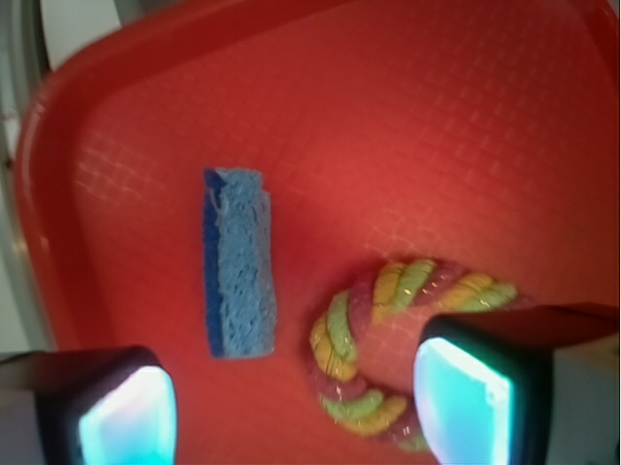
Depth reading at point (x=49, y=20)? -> 14.5cm
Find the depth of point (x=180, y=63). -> 13.9cm
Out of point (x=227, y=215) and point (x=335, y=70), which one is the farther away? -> point (x=335, y=70)
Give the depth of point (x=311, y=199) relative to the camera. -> 13.5cm
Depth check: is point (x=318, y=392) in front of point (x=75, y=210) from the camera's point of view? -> yes
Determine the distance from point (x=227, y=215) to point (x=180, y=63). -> 8.2cm
